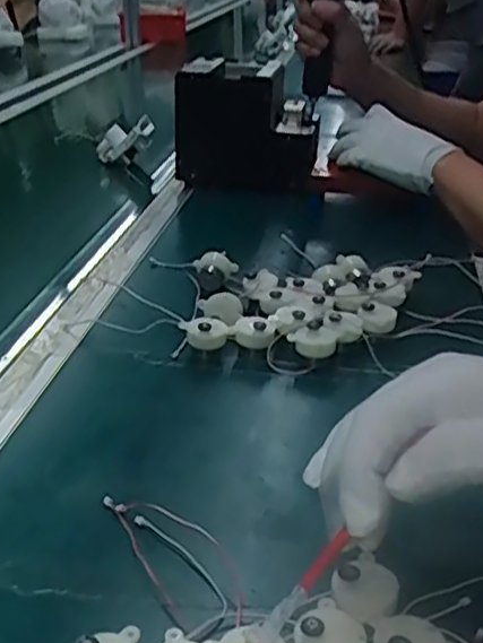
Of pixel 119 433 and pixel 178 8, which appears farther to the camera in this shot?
pixel 178 8

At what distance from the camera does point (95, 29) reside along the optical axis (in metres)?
2.373

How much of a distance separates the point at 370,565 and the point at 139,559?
125 millimetres

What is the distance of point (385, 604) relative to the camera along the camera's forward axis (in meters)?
0.342

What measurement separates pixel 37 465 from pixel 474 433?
0.293 m

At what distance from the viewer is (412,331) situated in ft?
2.054

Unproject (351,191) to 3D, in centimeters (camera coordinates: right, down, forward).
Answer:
(13.2, -15.6, 90.5)

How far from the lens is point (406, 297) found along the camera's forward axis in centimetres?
64.8

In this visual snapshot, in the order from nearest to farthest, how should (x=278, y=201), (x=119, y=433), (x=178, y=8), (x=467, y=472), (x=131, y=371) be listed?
(x=467, y=472)
(x=119, y=433)
(x=131, y=371)
(x=278, y=201)
(x=178, y=8)

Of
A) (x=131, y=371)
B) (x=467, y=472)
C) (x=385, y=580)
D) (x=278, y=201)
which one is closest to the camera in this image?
(x=467, y=472)

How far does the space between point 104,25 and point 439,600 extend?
2306 mm

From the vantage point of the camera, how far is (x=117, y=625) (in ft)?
1.172

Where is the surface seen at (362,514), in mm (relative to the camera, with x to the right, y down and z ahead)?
(47, 75, 280)

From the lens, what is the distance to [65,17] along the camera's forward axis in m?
2.132

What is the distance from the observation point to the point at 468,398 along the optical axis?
28.9 cm

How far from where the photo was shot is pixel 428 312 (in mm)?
663

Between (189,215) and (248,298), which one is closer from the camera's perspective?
(248,298)

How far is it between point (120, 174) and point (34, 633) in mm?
809

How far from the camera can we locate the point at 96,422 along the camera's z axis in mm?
511

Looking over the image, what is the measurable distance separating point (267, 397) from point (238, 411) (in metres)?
0.029

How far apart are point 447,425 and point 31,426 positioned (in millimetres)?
315

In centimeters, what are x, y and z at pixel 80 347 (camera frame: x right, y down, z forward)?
(-13.2, 2.2, 60.1)
